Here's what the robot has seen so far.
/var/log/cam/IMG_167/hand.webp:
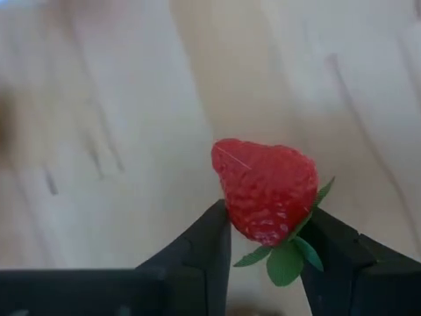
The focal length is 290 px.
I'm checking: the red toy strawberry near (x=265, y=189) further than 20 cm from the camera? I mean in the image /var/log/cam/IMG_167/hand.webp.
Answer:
No.
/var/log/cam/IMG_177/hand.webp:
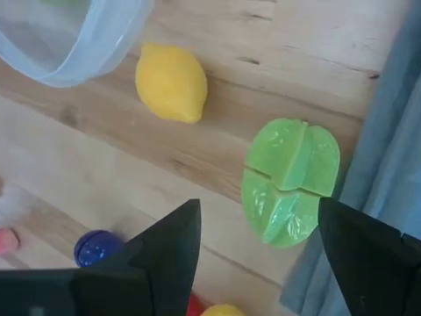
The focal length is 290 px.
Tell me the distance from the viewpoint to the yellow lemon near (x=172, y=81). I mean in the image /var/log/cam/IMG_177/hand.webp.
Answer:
16.9 cm.
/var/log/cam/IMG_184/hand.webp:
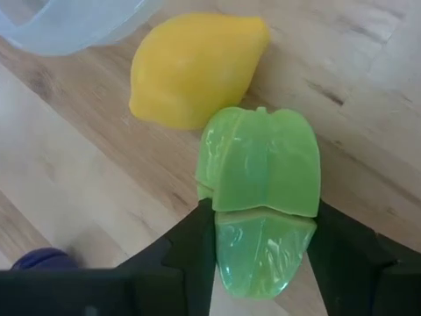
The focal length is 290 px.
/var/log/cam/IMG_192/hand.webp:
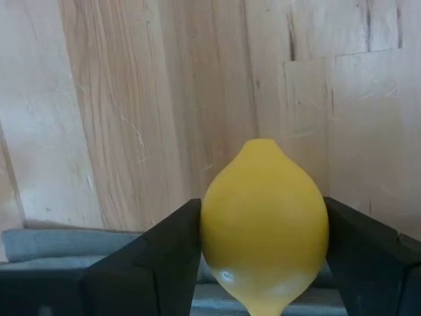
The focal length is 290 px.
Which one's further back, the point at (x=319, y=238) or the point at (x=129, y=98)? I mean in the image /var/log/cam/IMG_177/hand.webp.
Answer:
The point at (x=129, y=98).
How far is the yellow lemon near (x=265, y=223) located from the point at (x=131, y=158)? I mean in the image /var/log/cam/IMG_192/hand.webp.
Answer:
7.3 cm.
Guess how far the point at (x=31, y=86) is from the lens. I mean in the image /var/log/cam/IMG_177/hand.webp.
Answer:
29.3 cm.
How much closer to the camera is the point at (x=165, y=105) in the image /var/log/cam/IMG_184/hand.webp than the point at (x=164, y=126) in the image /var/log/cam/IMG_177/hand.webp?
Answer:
11.4 cm.
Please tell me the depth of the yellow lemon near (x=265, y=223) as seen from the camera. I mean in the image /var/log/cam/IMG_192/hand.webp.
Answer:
7.9 cm.
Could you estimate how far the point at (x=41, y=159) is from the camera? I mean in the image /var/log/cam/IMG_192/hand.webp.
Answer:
14.2 cm.
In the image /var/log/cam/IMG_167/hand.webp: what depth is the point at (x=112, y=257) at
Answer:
13.4 cm.
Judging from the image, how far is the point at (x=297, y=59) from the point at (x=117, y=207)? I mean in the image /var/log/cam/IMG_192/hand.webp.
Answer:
10.2 cm.
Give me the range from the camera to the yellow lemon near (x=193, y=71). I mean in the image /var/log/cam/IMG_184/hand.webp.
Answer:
10.2 cm.
